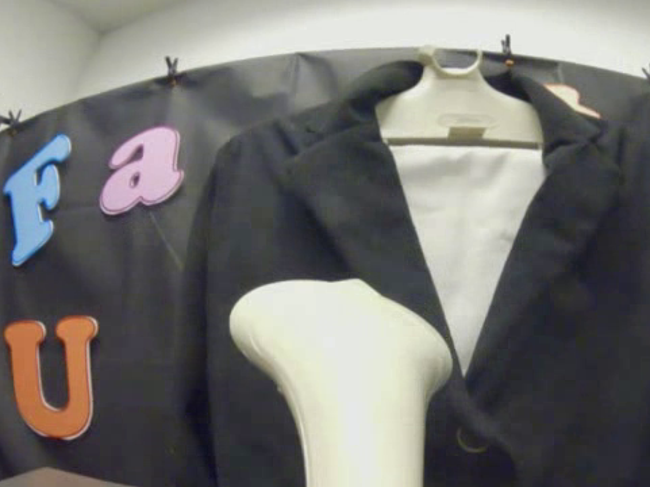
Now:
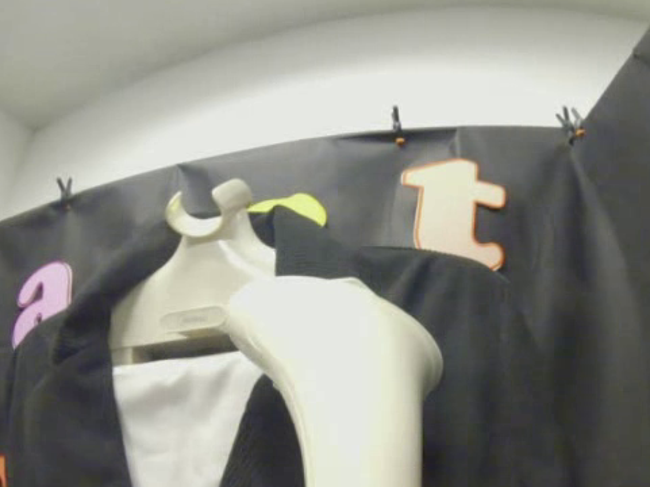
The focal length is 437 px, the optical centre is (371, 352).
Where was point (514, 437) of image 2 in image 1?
out of view
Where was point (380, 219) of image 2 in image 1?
hidden
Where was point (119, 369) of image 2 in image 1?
[405, 151]
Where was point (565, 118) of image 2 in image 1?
out of view
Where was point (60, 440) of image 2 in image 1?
[354, 192]
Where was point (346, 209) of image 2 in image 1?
hidden
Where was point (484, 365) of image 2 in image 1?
out of view
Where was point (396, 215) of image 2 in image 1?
hidden
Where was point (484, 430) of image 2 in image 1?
out of view
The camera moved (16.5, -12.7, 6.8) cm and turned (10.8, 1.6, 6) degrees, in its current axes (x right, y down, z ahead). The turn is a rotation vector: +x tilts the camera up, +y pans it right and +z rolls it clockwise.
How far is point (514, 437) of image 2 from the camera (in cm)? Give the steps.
In image 1: out of view, so can't triangulate
Depth ~ 20.9 cm
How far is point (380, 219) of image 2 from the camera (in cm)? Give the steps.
In image 1: hidden, so can't triangulate
Depth ~ 75.9 cm
